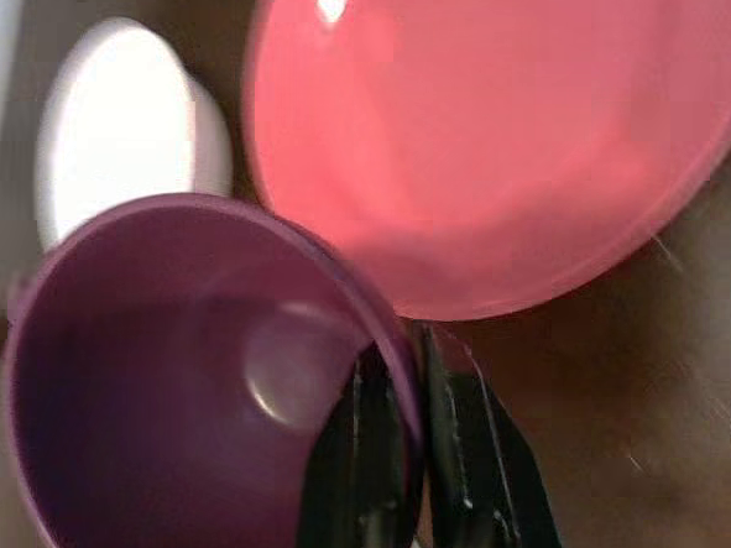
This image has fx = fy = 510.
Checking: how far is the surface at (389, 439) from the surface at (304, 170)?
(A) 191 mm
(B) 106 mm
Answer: (A)
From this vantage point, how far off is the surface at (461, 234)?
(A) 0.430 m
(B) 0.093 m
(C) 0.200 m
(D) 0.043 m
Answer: (C)
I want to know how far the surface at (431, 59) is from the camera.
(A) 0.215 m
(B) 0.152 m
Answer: (A)
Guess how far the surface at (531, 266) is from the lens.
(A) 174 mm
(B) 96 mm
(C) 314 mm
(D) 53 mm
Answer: (A)
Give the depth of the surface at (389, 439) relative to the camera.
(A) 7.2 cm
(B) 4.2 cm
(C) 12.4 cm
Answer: (A)
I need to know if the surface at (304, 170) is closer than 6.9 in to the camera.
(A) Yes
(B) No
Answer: (B)
